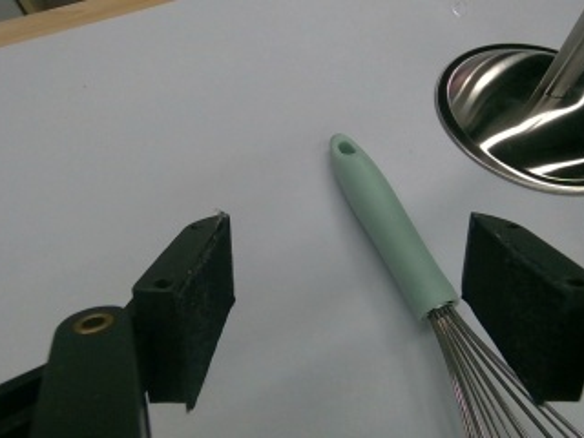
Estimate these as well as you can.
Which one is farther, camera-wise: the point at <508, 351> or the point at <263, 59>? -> point at <263, 59>
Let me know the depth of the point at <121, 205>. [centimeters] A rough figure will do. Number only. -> 24
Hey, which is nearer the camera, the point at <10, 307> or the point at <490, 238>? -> point at <490, 238>
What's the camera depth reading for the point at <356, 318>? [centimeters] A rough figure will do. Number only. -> 20
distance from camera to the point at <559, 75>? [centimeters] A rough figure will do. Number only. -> 25
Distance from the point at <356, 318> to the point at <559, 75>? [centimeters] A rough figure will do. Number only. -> 21
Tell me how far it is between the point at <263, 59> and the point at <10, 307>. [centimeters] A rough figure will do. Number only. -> 24
